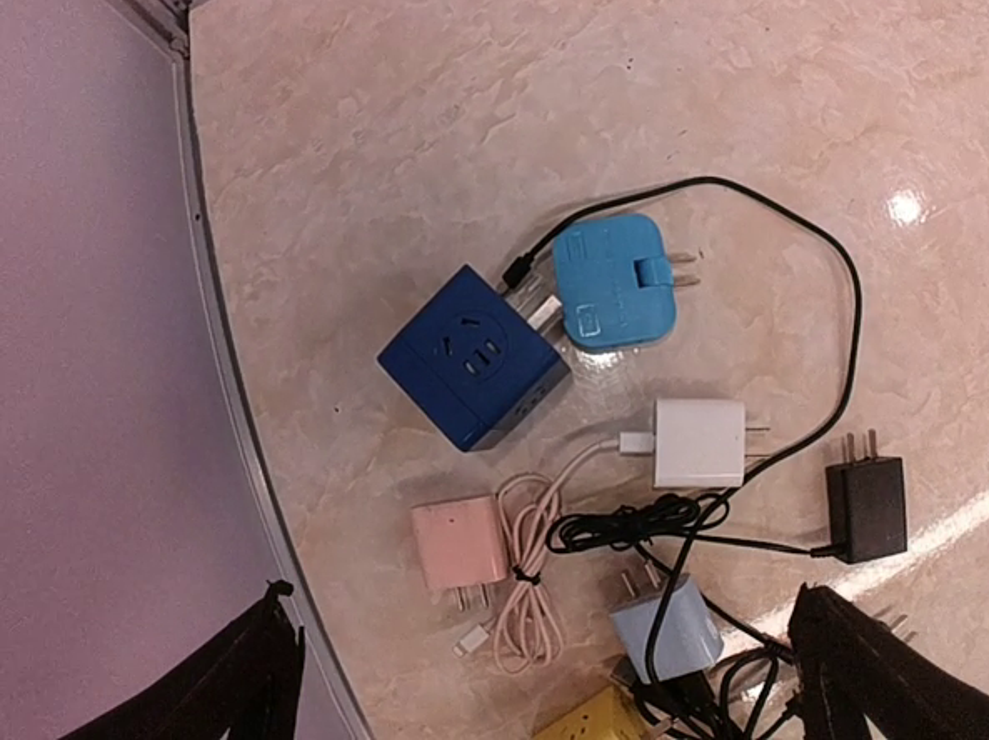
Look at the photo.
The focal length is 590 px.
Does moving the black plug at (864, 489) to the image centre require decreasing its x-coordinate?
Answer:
yes
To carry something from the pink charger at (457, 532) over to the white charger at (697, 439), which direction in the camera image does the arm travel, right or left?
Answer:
right
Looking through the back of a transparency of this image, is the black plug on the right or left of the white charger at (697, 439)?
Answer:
left
